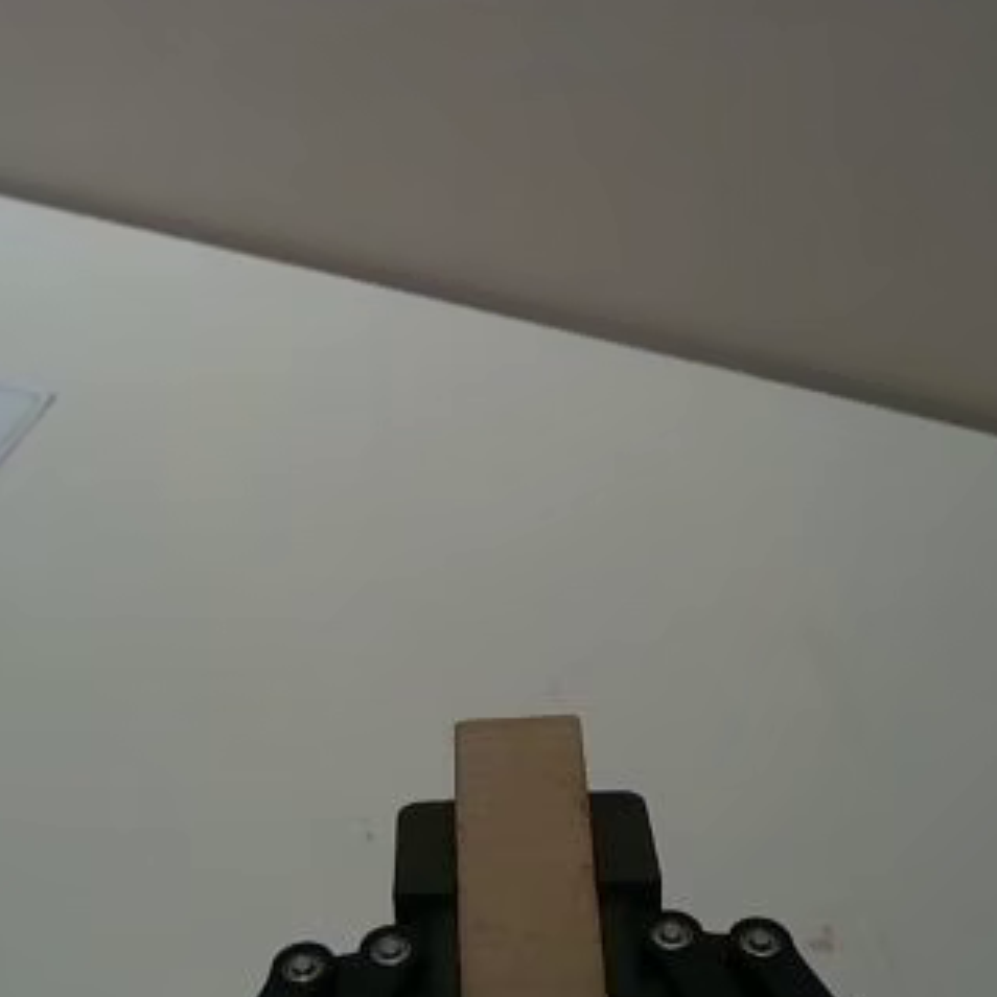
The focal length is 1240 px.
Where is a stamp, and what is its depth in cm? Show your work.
Pixel: (525, 891)
Opposite edges: (459, 904), (597, 898)
Size in pixels = sqrt((597 - 459)^2 + (904 - 898)^2) = 138 px
Actual size: about 1.7 cm
Distance = focal length * actual size / size in pixels = 1240 * 1.7 / 138 = 15.3 cm
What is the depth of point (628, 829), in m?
0.157
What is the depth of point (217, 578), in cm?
32.7
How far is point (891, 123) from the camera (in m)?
0.407
